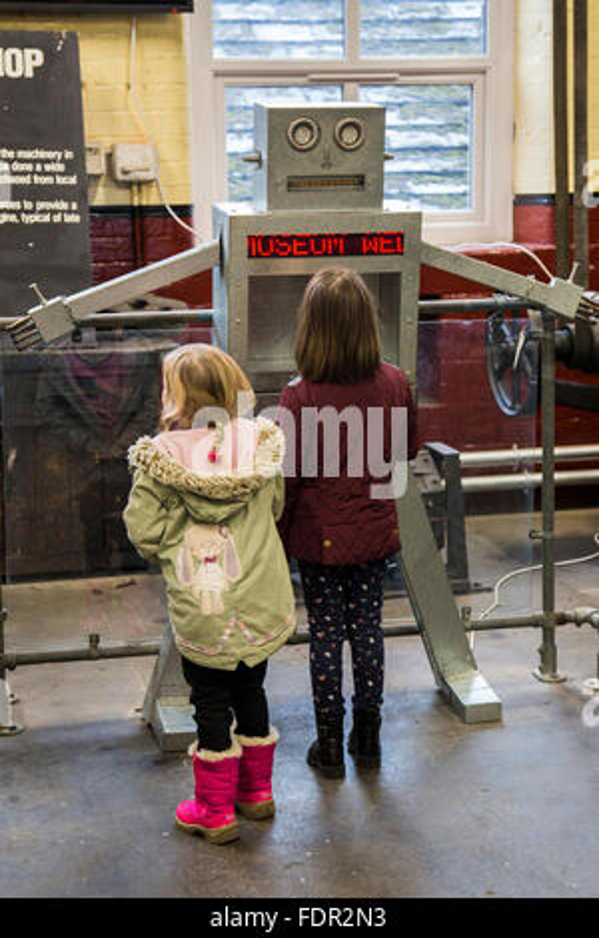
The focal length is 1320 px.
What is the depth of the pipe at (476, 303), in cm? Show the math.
Opposite edges: (419, 311), (532, 303)
Actual size: about 30.0 cm
Size in pixels = sqrt((532 - 419)^2 + (311 - 303)^2) = 113 px
Distance = focal length * actual size / size in pixels = 1320 * 30.0 / 113 = 350.4 cm
